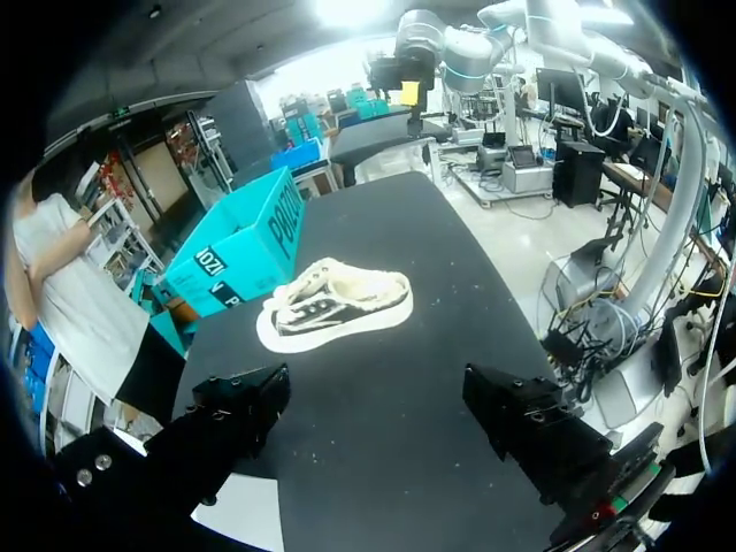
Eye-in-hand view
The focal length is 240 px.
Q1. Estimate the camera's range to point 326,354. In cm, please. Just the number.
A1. 35

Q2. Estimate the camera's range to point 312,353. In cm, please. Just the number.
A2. 36

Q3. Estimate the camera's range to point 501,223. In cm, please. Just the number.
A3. 160

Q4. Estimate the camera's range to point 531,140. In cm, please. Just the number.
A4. 173

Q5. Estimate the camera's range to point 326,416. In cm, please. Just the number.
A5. 28

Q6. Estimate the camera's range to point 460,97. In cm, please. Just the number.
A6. 259

